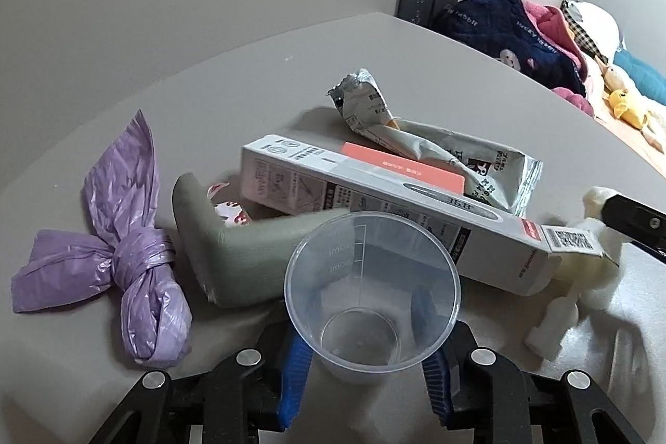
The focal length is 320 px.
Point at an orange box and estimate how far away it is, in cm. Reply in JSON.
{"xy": [451, 181], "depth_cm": 15.6}
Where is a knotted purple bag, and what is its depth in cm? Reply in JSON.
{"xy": [156, 324], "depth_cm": 9.4}
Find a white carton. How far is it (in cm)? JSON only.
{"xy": [500, 249], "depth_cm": 12.4}
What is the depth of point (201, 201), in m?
0.11
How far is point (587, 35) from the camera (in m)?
1.12
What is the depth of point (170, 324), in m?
0.10
